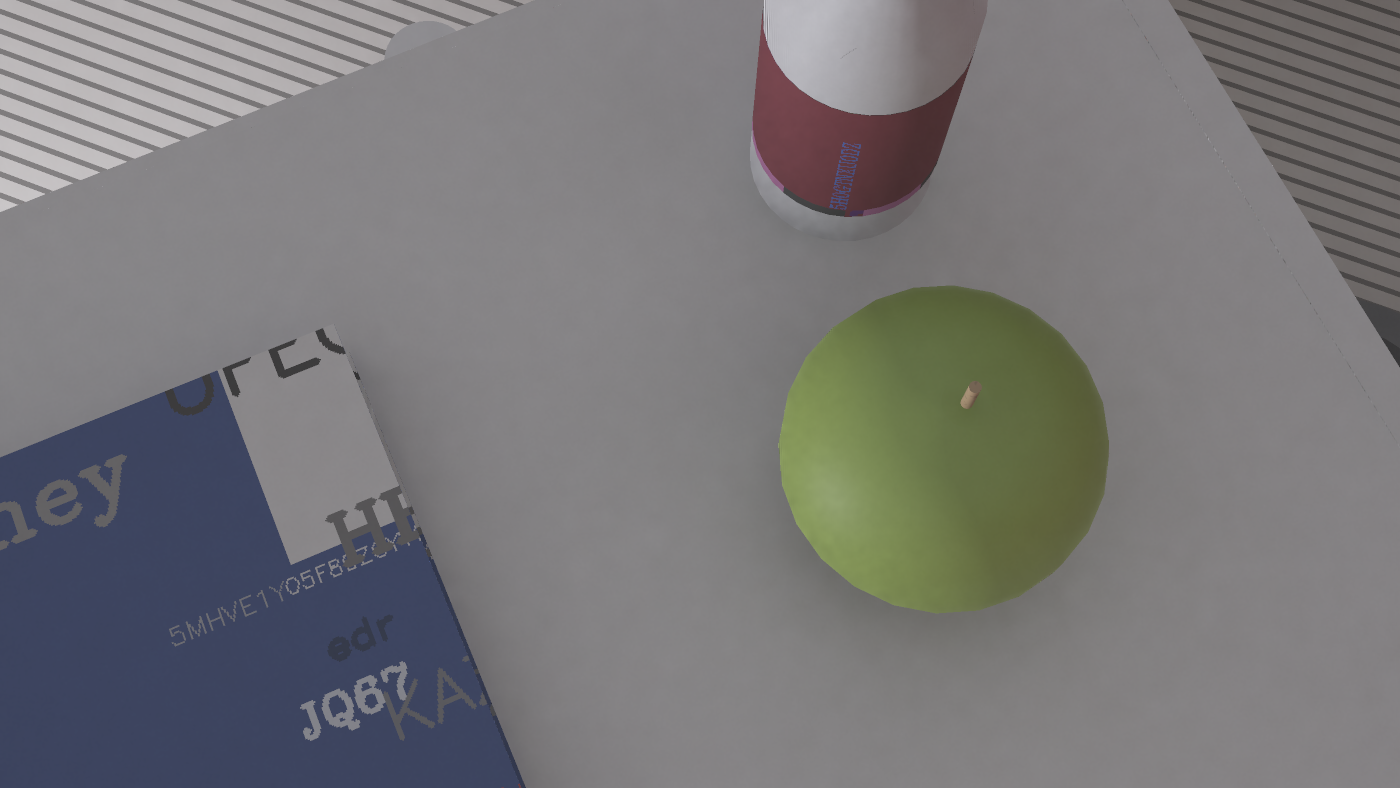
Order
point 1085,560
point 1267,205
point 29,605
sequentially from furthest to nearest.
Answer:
point 1267,205 > point 1085,560 > point 29,605

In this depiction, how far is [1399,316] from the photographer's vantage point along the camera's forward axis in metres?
0.850

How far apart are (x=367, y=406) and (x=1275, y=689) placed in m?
0.223

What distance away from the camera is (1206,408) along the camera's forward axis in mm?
403

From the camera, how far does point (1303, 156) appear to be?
0.931 metres

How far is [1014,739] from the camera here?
1.239ft

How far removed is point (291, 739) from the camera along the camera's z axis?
35.6 centimetres

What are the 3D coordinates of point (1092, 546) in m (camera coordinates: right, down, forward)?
(0.093, 0.036, 0.392)

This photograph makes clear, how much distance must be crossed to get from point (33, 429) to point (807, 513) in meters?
0.189

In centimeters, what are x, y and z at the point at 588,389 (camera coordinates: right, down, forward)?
(-2.7, -0.1, 40.2)

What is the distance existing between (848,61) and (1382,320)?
1.983 feet

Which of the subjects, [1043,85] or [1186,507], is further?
[1043,85]

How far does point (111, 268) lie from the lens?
0.411 meters

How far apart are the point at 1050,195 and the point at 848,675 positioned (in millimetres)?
133

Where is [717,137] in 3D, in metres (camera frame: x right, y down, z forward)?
(0.004, -0.066, 0.424)

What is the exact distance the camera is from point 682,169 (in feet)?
1.382

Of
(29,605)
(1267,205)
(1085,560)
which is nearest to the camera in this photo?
(29,605)

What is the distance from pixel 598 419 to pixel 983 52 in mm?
141

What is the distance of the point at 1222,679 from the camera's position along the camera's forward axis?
383 mm

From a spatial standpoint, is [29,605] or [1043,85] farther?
[1043,85]

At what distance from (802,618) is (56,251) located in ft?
0.674

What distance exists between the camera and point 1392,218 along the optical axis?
920 mm

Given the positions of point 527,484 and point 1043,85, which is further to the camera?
point 1043,85
